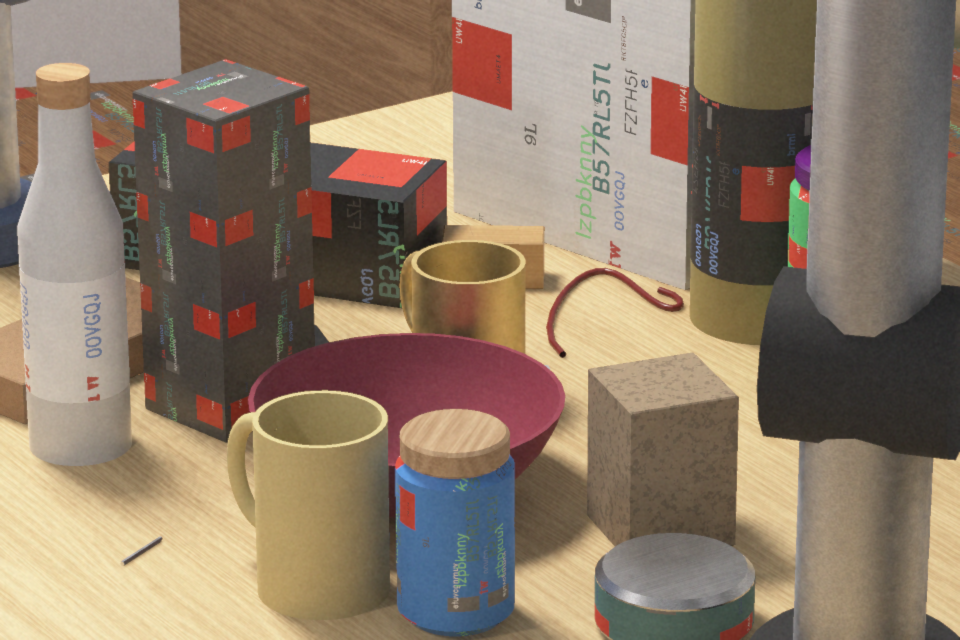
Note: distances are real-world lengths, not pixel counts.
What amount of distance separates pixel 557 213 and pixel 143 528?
47.1 centimetres

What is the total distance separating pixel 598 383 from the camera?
2189 millimetres

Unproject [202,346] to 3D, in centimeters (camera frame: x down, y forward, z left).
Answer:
(1.5, 231.5, 16.1)

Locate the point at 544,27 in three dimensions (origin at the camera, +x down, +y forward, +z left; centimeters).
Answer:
(-18.7, 254.5, -4.1)

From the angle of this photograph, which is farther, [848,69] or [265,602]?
[265,602]

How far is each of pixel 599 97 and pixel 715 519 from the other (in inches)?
16.72

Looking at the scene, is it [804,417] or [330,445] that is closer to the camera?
[804,417]

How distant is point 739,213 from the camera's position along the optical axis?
242.2 cm

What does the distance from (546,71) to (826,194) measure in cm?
67.0

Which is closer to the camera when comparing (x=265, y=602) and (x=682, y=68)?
(x=265, y=602)

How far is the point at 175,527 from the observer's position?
2228 millimetres

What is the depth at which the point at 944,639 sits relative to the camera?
2030 millimetres

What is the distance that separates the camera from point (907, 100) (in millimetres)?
1875

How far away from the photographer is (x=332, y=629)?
211.7 centimetres

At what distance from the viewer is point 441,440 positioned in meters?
2.078

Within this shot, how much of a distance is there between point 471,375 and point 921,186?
48.8 cm

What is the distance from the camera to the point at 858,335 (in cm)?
192.0
